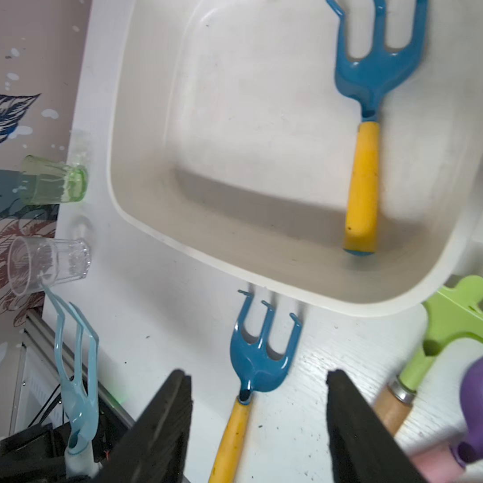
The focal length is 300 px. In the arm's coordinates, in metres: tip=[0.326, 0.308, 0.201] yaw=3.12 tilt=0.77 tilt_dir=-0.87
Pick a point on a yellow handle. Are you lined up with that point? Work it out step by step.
Yellow handle: pixel (361, 219)
Going straight down, the gripper lands at: (352, 314)
Offset right in the image: about -0.005 m (measured in the arm's xy plane; from this camera angle, the point appears right of the landing spot)
Offset up in the image: about 0.060 m
Image right, in the arm's axes = (cos(yaw), sin(yaw)) = (cos(3.12), sin(3.12)) = (-1.000, 0.022)
Image up, in the arm's axes = (-sin(yaw), cos(yaw)) = (-0.022, -1.000)
Move = offset right * image right + offset up * image up = -0.005 * (-1.000, 0.022) + 0.060 * (-0.022, -1.000) = (0.004, -0.060) m
New position = tip + move = (0.326, 0.308) + (0.004, -0.060) = (0.330, 0.248) m
Distance to move = sqrt(0.004^2 + (-0.060)^2) = 0.060 m
Lined up (within 0.02 m)? 0.060 >= 0.02, so no
